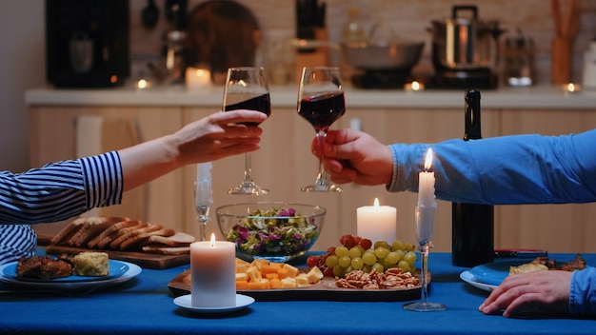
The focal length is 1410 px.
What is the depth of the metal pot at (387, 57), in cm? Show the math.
Opposite edges: (340, 48), (424, 46)
True size ≈ 24.9 cm
Size in pixels = √((424 - 340)² + (48 - 46)²) = 84 px
Depth = focal length · true size / size in pixels = 1410 · 24.9 / 84 = 418.0 cm
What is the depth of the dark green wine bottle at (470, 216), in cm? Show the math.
Opposite edges: (473, 90), (472, 267)
True size ≈ 31.0 cm
Size in pixels = √((473 - 472)² + (267 - 90)²) = 177 px
Depth = focal length · true size / size in pixels = 1410 · 31.0 / 177 = 246.9 cm
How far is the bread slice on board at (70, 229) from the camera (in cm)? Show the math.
Opposite edges: (52, 244), (84, 218)
True size ≈ 7.6 cm
Size in pixels = √((84 - 52)² + (244 - 218)²) = 41 px
Depth = focal length · true size / size in pixels = 1410 · 7.6 / 41 = 261.4 cm
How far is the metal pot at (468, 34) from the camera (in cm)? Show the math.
Opposite edges: (427, 30), (501, 30)
True size ≈ 22.4 cm
Size in pixels = 501 - 427 = 74 px
Depth = focal length · true size / size in pixels = 1410 · 22.4 / 74 = 426.8 cm
